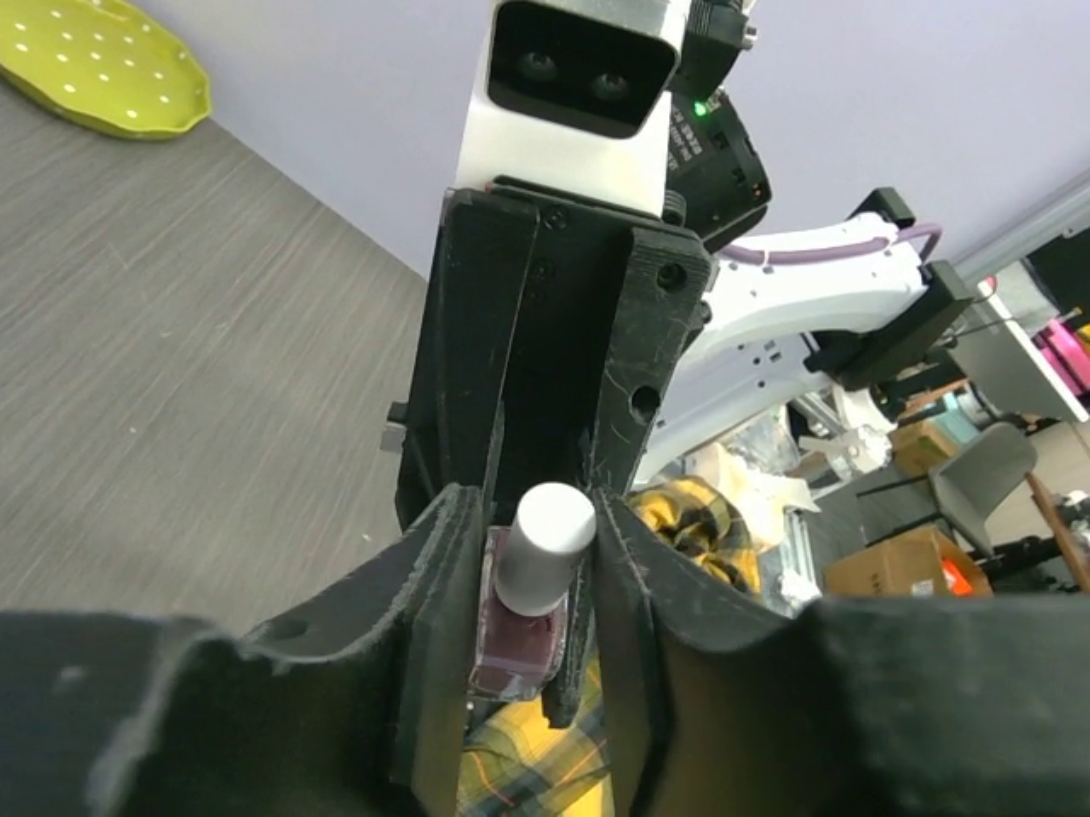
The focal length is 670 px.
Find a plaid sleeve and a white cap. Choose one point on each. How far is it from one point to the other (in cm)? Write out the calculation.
Plaid sleeve: at (523, 766), depth ≈ 50.0 cm
White cap: at (550, 535), depth ≈ 12.6 cm
Gap across the image ≈ 24.4 cm
Depth gap = 50.0 − 12.6 = 37.4 cm
Straight-line distance = √(gap across the image² + depth gap²) = √(24.4² + 37.4²) = 44.7 cm
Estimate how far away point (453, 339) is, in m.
0.17
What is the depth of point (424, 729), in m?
0.07
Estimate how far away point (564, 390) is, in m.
0.20
